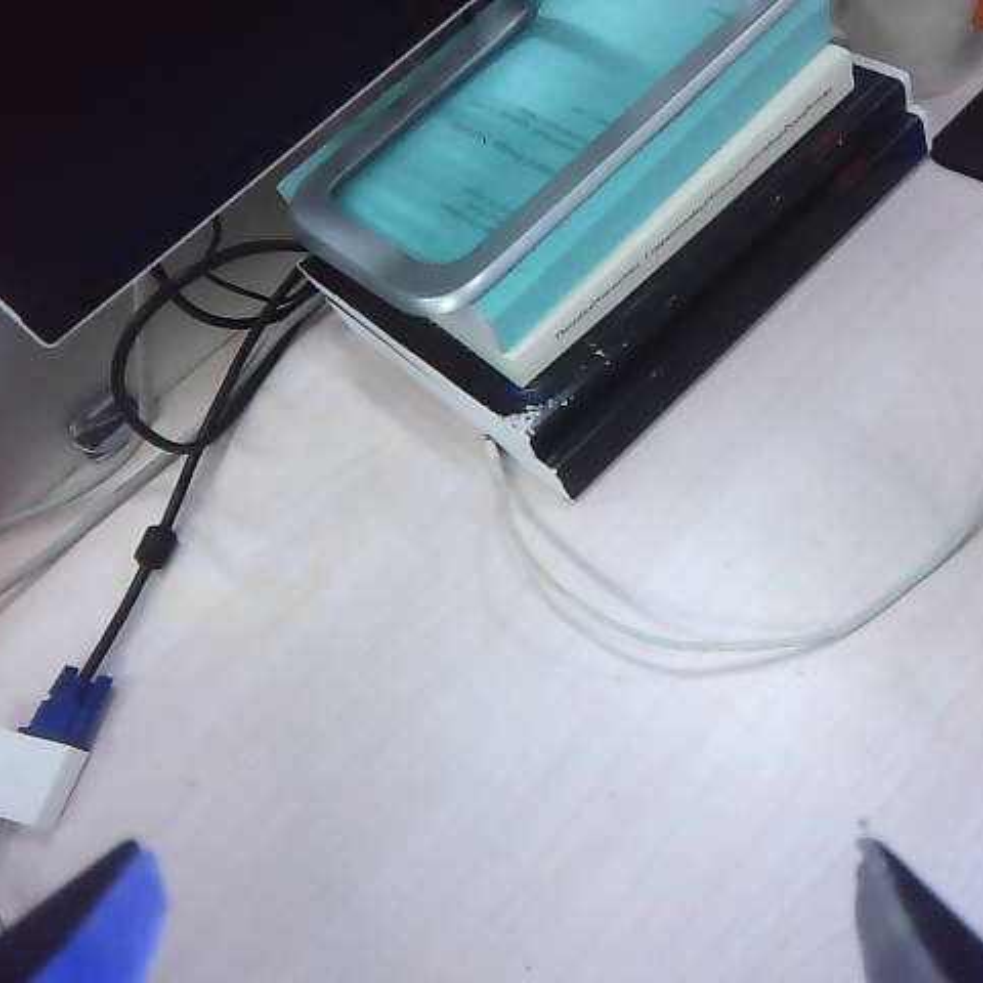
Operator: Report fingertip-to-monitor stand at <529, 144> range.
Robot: About 43.8 cm
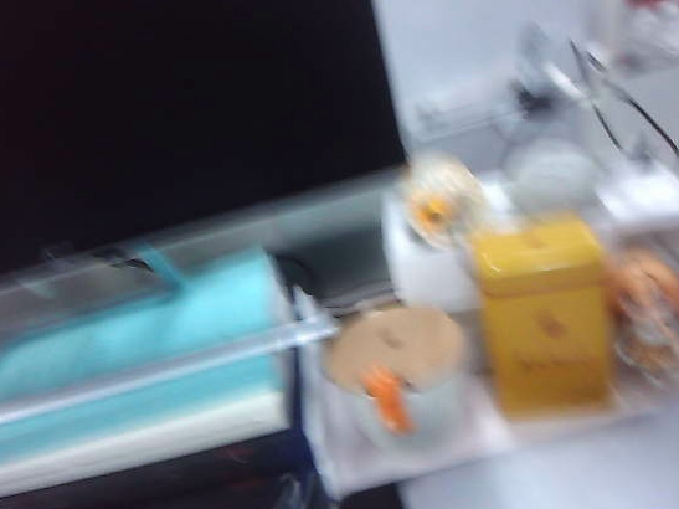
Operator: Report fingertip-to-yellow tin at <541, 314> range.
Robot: About 32.3 cm
